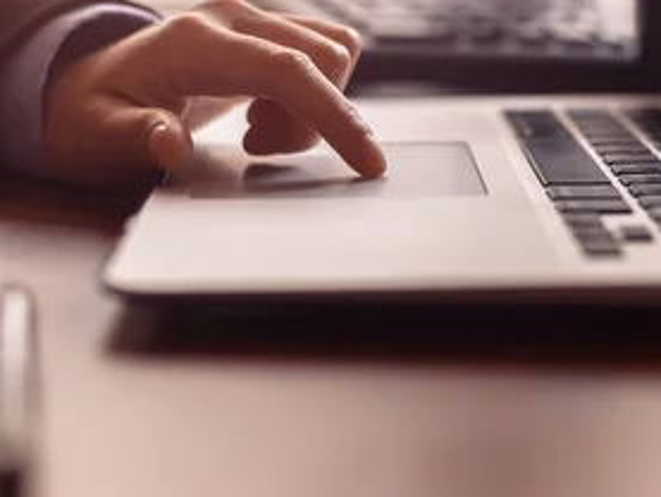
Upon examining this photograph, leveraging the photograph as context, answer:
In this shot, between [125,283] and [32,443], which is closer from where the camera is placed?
[32,443]

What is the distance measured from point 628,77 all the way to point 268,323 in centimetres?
49

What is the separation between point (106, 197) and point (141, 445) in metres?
0.31

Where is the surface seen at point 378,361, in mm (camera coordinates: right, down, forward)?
(14, 34, 461)

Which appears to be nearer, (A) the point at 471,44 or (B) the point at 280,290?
(B) the point at 280,290

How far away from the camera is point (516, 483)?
0.38 metres

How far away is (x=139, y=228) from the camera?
1.80ft

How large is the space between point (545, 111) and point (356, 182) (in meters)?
0.19

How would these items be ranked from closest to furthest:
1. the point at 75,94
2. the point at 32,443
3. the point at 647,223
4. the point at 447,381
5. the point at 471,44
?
the point at 32,443, the point at 447,381, the point at 647,223, the point at 75,94, the point at 471,44

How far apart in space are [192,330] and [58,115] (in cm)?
26

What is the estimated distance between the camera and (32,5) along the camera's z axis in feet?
2.44

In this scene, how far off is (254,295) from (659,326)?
129mm

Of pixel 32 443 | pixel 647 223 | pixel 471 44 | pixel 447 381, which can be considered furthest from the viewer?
pixel 471 44

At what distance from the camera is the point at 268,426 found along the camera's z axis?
0.41 m

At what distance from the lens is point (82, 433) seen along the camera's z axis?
1.32ft

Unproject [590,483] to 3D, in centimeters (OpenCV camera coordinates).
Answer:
(6, 6, 38)

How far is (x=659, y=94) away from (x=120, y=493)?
604mm

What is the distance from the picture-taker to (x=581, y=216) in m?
0.55

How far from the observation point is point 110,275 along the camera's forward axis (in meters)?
0.49

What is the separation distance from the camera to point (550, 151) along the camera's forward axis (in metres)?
0.68

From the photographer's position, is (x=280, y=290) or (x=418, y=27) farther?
(x=418, y=27)

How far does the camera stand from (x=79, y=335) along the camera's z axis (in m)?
0.49

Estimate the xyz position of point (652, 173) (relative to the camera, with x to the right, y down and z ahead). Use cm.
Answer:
(13, -3, 62)
